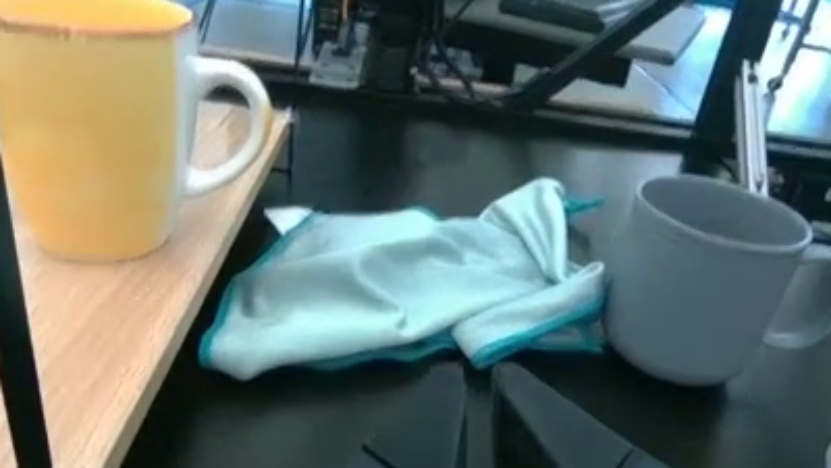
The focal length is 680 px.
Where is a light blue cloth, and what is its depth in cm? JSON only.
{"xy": [393, 286], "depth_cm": 36.1}
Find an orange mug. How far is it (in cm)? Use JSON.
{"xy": [102, 78], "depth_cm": 25.3}
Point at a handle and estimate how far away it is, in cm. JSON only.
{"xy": [217, 73], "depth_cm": 30.9}
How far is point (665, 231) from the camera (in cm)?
32.1
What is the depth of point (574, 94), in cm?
85.5
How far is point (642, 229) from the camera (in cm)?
33.5
